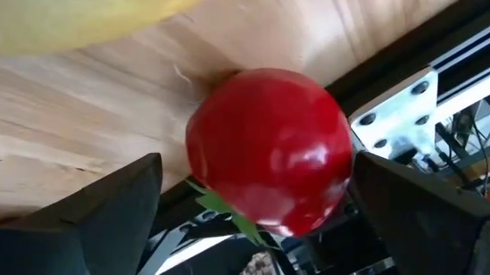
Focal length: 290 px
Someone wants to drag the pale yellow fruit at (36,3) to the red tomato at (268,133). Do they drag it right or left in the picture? right
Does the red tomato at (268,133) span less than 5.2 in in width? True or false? True.
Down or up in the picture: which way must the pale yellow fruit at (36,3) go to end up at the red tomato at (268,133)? down
